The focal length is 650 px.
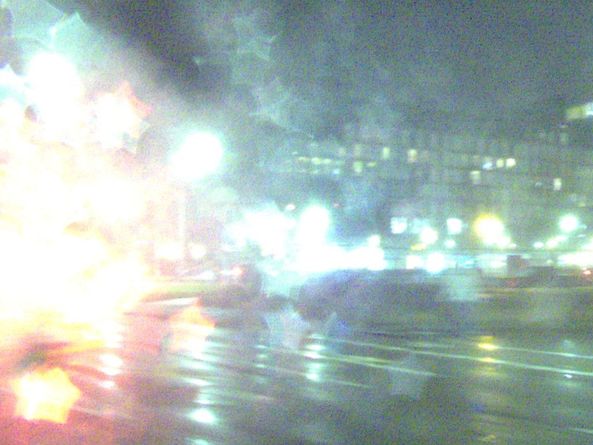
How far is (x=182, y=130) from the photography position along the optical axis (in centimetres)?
1993

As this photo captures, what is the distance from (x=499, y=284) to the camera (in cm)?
4272

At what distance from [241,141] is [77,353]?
10389 mm

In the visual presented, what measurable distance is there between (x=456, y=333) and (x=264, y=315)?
6315 mm

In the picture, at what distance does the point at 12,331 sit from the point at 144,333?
426 centimetres

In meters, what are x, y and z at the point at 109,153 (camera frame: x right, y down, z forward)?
(-3.84, -1.37, 13.67)

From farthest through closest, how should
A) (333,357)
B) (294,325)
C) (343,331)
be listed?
(294,325), (343,331), (333,357)

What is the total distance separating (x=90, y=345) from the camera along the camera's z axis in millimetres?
11741

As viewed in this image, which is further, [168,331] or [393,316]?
[393,316]

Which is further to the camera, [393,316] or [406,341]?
[393,316]

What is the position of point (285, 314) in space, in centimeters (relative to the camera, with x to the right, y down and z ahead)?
(-31, 259, 1860)

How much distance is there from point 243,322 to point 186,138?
599cm

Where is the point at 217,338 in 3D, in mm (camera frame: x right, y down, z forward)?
(-1705, 2445, 14083)

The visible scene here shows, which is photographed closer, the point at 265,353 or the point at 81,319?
the point at 265,353

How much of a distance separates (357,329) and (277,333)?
83.2 inches

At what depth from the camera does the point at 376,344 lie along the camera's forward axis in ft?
43.2

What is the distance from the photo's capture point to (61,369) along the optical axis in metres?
11.7

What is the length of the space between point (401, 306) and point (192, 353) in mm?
9917

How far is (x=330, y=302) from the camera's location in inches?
772

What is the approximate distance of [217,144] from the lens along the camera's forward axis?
20.1m

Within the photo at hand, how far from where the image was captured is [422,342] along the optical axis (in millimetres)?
13481

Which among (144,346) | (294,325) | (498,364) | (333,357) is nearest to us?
(498,364)

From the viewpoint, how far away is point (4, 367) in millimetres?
9756
